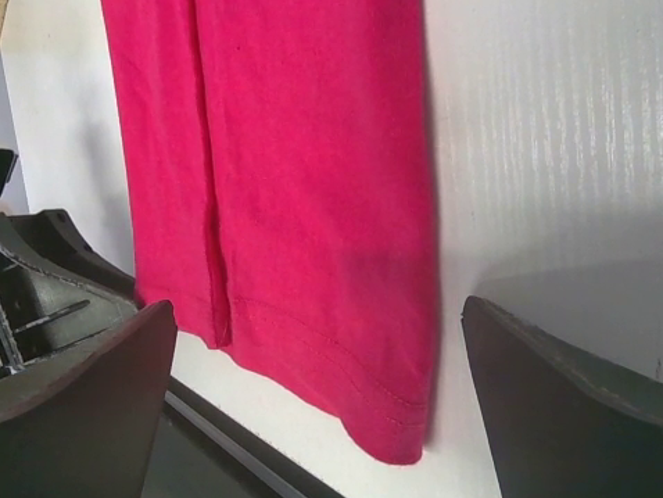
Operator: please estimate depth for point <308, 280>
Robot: Approximately 21.1 centimetres.
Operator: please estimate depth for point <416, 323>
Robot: Approximately 16.7 centimetres.
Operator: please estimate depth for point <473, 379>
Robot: Approximately 14.8 centimetres.
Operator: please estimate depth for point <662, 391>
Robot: Approximately 8.2 centimetres.
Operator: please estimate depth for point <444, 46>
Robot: Approximately 14.6 centimetres.
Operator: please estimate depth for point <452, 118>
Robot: Approximately 14.8 centimetres.
